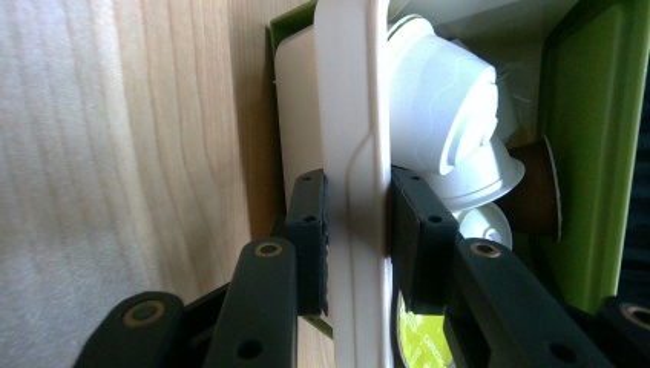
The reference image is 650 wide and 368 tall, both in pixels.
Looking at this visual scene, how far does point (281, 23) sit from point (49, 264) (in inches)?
4.67

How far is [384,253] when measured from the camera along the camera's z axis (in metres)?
0.090

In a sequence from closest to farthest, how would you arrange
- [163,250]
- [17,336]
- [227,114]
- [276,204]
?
[17,336], [163,250], [227,114], [276,204]

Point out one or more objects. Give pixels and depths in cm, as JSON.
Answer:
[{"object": "drawer", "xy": [348, 115], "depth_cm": 8.4}]

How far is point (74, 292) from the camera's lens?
3.13 inches

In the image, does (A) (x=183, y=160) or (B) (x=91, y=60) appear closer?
(B) (x=91, y=60)

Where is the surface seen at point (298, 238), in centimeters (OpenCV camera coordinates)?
(-0.6, 1.2, 7.3)

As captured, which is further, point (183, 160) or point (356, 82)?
point (183, 160)

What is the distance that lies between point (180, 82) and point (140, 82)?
1.4 cm

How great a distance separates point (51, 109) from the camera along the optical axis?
7.3cm

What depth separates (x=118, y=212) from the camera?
88 millimetres

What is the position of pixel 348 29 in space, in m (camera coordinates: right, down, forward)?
(0.006, -0.036, 0.078)

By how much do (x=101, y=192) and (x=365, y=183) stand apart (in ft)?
0.221

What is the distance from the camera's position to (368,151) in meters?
0.086

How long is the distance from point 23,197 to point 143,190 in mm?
28

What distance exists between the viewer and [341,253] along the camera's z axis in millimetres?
93

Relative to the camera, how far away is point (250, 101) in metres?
0.135

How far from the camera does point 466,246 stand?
0.225 feet
